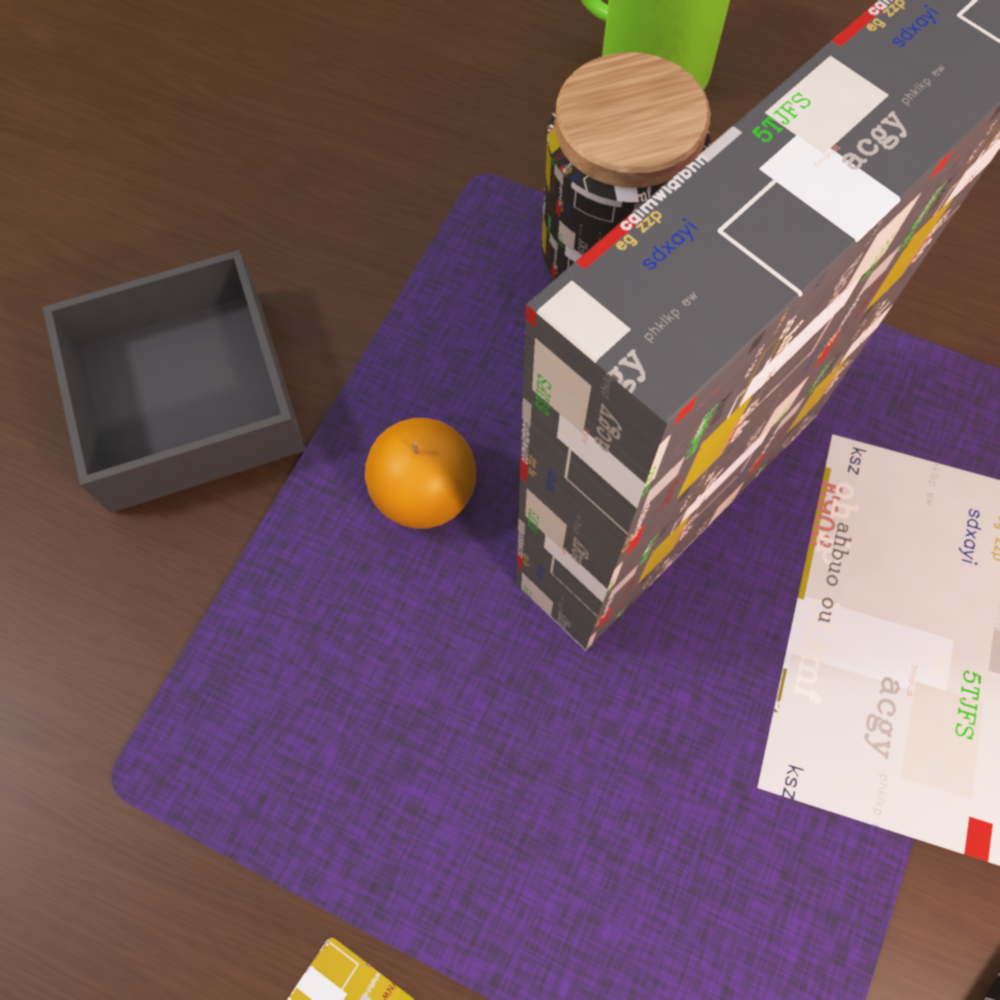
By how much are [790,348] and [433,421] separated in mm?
237

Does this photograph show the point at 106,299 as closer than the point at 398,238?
Yes

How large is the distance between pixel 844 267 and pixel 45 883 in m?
0.46

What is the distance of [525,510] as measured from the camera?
1.355 ft

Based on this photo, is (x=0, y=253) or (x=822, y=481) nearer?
(x=822, y=481)

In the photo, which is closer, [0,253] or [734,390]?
[734,390]

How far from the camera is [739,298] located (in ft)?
0.88

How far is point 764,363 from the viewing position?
11.88 inches

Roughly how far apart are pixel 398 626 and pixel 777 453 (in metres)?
0.24

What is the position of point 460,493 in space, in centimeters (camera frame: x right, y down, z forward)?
(-2.1, -0.3, 50.7)

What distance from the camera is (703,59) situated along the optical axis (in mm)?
626

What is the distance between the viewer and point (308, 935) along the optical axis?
46.8cm

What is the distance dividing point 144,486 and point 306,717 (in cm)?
15.9

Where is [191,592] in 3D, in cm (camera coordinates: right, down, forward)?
(-17.2, 5.2, 53.1)

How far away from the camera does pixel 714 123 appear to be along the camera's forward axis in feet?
2.13

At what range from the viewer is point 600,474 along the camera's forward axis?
316 millimetres

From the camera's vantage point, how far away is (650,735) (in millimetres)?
499

